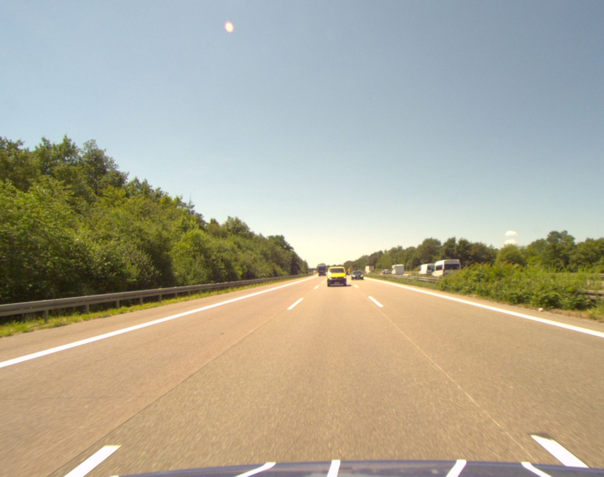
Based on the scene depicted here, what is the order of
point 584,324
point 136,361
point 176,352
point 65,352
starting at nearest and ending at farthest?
point 136,361, point 176,352, point 65,352, point 584,324

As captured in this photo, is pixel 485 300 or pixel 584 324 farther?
pixel 485 300

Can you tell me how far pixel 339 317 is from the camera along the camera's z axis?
1245cm

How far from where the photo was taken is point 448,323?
33.4 feet

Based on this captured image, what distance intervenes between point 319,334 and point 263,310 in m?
6.62

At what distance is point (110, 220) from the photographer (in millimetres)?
26835

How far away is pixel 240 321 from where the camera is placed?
41.5 ft

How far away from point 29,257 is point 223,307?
10592mm

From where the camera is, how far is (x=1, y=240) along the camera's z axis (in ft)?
62.7

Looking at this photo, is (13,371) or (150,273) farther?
(150,273)

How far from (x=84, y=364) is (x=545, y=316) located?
12.8 m

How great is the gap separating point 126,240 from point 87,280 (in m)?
6.86

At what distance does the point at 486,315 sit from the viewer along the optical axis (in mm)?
11735

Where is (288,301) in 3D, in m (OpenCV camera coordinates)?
(-0.61, 3.43, 19.77)

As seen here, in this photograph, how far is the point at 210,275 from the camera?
40588 mm

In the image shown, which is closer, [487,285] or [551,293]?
[551,293]

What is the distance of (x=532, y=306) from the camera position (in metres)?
12.9

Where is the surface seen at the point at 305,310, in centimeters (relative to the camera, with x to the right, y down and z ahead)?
(21, 301, 1505)

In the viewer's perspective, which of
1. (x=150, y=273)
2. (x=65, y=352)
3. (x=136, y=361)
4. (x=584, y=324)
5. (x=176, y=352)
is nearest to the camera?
(x=136, y=361)

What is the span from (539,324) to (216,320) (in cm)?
1020

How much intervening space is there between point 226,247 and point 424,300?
37.9m

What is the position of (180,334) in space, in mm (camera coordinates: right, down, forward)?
(-3277, 2672, 10335)

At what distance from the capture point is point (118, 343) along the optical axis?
934 cm
